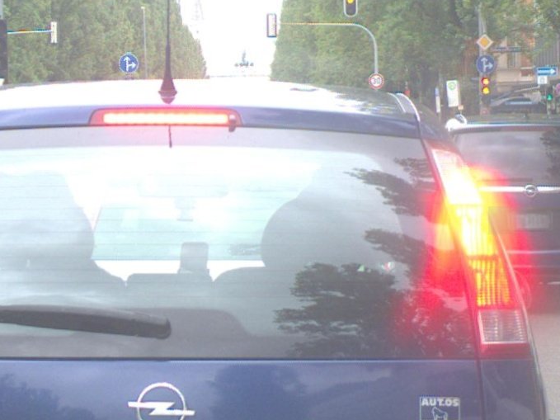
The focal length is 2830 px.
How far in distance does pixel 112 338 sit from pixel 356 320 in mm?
651

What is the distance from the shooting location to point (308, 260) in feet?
19.9

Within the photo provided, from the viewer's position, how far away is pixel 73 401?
536 centimetres

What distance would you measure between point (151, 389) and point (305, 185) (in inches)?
20.0

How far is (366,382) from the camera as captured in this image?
5.36 metres

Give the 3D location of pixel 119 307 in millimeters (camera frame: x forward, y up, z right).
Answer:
(5544, -189, -316)

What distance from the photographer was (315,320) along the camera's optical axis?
5916mm

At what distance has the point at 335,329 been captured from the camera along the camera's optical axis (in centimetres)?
589

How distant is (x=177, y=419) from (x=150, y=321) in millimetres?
611

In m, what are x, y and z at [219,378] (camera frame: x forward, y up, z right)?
(5.32, -0.31, -0.11)

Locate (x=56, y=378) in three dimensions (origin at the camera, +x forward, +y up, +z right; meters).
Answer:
(5.45, -0.32, -0.43)

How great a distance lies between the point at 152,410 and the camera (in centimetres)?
535

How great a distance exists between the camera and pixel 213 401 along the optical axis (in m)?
5.33

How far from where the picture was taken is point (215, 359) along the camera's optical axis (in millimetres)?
5352

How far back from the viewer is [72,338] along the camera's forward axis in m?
5.34
